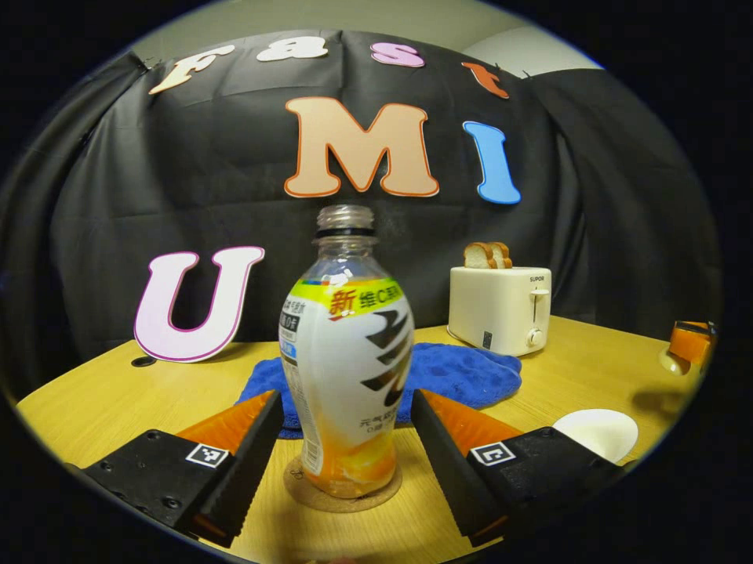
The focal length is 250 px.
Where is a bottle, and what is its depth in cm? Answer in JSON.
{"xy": [346, 322], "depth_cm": 8.9}
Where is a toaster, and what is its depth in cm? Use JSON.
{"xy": [500, 296], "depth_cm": 32.1}
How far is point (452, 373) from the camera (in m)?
0.258
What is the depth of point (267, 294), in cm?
50.5
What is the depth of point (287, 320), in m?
0.098
